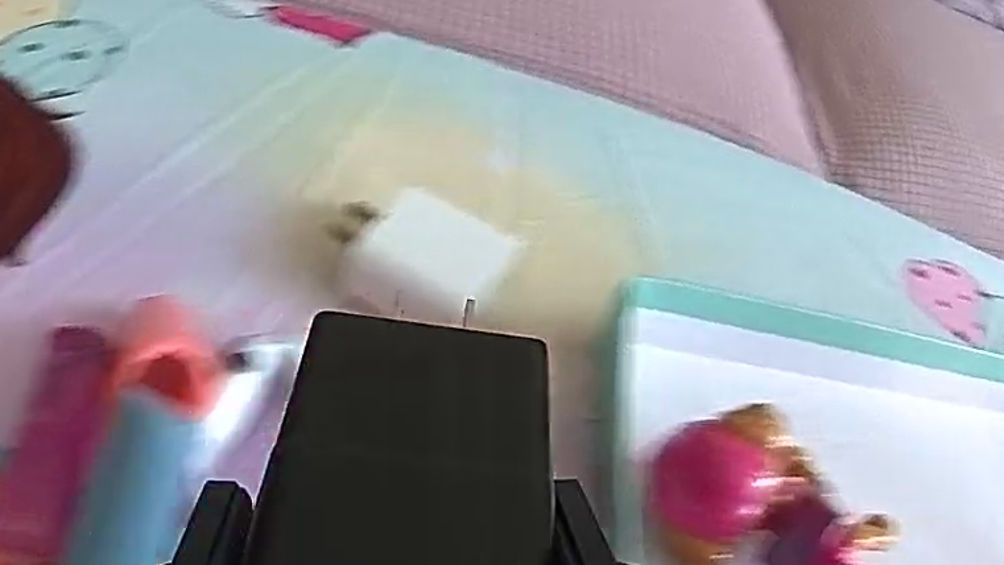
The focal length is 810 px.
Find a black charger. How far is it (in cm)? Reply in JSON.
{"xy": [405, 504], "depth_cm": 10.5}
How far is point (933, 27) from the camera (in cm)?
56.5
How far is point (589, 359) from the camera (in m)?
0.265
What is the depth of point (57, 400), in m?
0.205
